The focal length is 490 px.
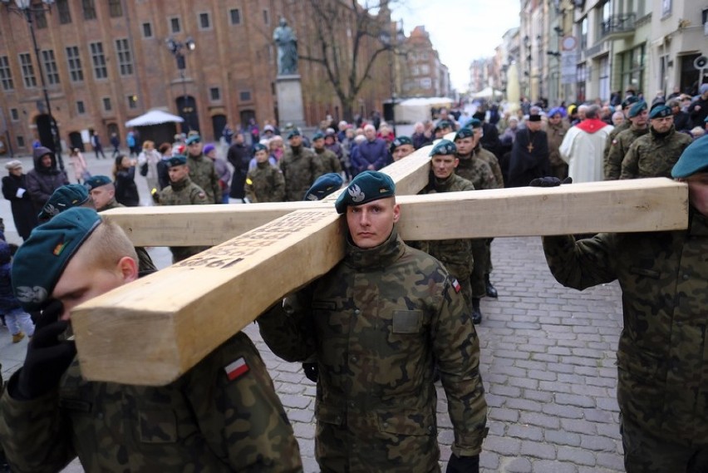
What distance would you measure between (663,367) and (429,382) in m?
1.13

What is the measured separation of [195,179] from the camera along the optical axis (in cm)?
873

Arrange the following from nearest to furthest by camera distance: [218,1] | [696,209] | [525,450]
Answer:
[696,209] < [525,450] < [218,1]

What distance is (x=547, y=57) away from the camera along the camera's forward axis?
5459 centimetres

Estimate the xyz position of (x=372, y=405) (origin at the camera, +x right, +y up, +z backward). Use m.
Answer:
(0.09, -0.81, -2.38)

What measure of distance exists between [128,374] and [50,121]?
16186mm

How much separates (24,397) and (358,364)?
1.34 meters

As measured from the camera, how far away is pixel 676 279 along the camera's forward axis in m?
2.34

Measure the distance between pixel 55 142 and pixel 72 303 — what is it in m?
16.4

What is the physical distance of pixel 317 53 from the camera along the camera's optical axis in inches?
1743

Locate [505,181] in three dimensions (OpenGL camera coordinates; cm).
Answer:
(316, 114, -1032)

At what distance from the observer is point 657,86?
74.2 ft

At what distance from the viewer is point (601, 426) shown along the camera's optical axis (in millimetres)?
3883

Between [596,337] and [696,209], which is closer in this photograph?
[696,209]

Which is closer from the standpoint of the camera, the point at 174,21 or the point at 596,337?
the point at 596,337

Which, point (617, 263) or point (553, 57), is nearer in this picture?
point (617, 263)

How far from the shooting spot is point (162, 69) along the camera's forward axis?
41.7 m

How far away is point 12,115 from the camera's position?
44000 mm

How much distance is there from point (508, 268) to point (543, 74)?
56.9 metres

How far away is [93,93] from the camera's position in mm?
42312

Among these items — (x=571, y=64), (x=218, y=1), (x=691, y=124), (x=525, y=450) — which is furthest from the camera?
(x=218, y=1)

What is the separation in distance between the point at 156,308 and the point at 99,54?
1920 inches

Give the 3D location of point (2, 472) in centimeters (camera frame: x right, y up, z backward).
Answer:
(-270, -181, -380)
